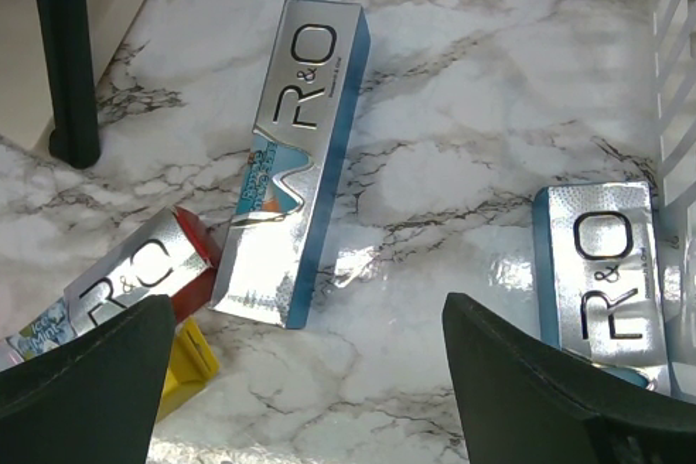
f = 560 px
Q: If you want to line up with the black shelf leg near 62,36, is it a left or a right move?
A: left
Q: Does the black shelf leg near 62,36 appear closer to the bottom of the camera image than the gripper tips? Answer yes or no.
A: no
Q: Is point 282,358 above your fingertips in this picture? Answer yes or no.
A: no
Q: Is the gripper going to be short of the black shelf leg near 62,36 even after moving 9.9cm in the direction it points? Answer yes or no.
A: yes
